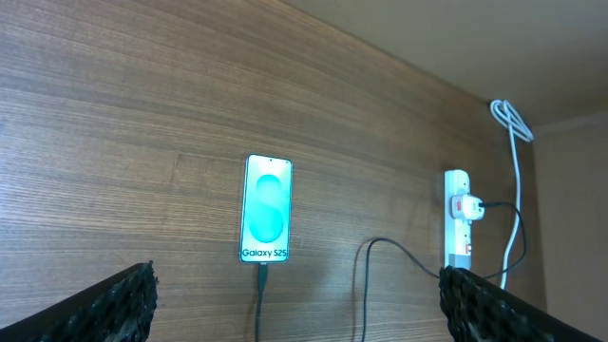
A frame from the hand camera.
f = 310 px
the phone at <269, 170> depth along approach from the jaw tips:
12.8 inches
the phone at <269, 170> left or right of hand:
Left
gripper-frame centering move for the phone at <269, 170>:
2.0 inches to the left, 4.7 inches down
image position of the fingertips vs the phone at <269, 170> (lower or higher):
Lower
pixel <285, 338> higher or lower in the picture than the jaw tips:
Lower
